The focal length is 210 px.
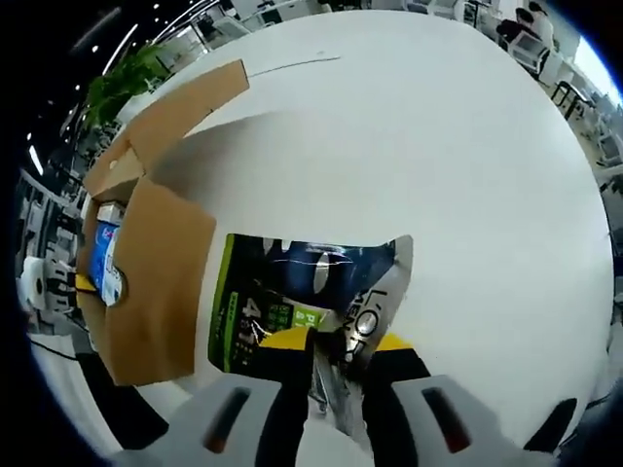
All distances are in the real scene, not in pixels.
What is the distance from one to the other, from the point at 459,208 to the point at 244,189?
7.42 inches

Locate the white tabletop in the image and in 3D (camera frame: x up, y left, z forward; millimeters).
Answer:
(437, 175), at (51, -90, 146)

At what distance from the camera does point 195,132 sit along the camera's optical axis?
0.25 meters

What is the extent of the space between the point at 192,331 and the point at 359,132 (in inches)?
9.55

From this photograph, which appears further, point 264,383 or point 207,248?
point 207,248

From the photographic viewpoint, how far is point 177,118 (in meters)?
0.10

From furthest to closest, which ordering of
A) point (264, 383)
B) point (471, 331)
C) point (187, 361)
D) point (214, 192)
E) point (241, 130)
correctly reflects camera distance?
1. point (241, 130)
2. point (214, 192)
3. point (187, 361)
4. point (471, 331)
5. point (264, 383)

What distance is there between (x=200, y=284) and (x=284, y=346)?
0.412 feet

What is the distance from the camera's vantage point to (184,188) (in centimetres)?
20.7

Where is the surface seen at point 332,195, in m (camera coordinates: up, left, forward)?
(0.034, -0.004, 0.159)

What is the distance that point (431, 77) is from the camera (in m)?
0.19

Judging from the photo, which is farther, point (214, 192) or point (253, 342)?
point (214, 192)

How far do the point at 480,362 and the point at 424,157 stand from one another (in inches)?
6.79

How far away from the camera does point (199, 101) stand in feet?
0.39

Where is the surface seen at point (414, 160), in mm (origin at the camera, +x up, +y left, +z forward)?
(66, -73, 154)

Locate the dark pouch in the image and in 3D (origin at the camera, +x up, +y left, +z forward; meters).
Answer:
(292, 292), at (-0.037, 0.023, 0.134)

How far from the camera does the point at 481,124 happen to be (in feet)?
0.50

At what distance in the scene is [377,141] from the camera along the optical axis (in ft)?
0.55

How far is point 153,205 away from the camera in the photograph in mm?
105

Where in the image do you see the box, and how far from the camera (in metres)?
[156,282], 0.110 metres
